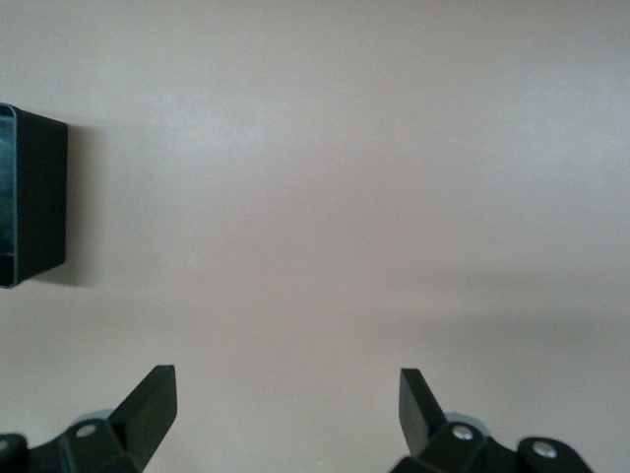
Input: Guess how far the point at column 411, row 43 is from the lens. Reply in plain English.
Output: It's roughly 512mm from the lens.
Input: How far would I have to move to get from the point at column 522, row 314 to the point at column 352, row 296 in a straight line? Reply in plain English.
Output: It's about 249mm.
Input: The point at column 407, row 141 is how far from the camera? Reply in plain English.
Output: Approximately 533mm.
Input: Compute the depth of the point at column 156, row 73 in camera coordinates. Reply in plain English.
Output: About 550mm.
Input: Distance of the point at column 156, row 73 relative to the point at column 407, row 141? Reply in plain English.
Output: I get 375mm.
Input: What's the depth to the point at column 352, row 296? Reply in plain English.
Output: I'd say 575mm.
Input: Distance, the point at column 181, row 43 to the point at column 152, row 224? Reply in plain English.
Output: Roughly 267mm.
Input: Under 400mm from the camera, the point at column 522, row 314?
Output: nope
